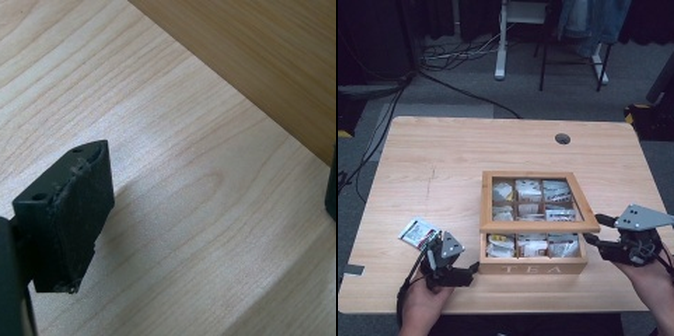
**Question:** camera to point x=297, y=111 longer than camera to point x=87, y=115? Return a boolean.
**Answer:** false

**Question:** If you measured from the camera, would point x=105, y=90 or point x=189, y=225 be closer?
**Answer:** point x=189, y=225

**Question:** Along the viewing direction, how far away is point x=42, y=20? Use cm.
**Answer:** roughly 14.5 cm

**Question:** What's the z-distance of point x=8, y=23 from the camera? Use cm.
**Answer:** roughly 14.5 cm

